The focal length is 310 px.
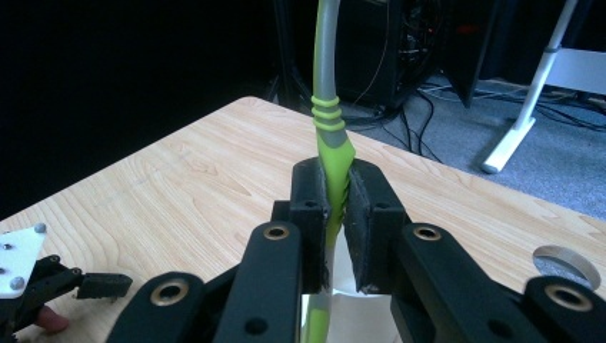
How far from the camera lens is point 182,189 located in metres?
0.424

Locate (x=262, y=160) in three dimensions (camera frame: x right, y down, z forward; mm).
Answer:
(-59, -15, 456)

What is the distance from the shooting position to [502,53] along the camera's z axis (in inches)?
66.82

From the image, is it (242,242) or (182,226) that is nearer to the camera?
(242,242)

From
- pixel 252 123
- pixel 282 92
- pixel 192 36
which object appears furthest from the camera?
pixel 282 92

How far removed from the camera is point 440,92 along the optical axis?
5.849 feet

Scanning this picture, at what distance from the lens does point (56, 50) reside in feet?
2.493

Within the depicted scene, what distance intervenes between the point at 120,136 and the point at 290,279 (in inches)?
41.49

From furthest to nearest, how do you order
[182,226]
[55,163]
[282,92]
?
1. [282,92]
2. [55,163]
3. [182,226]

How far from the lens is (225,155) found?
47.5 centimetres

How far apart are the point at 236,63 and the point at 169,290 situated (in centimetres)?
129.1

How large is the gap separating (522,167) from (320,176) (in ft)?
4.766

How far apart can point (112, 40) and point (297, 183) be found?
3.263 feet

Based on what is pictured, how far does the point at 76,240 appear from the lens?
36.8 centimetres

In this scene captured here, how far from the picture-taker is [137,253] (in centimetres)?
34.6

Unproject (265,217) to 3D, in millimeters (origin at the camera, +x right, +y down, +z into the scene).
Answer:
(-44, 55, 368)

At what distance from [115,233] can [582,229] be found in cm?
51.6

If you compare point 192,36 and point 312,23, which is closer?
point 192,36

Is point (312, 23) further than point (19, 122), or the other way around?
point (312, 23)

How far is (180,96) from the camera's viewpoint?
1.078 m

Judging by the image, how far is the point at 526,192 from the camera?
3.769ft

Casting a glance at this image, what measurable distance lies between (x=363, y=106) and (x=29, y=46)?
1.341m

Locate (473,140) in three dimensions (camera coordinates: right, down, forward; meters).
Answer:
(0.781, -0.138, 1.411)
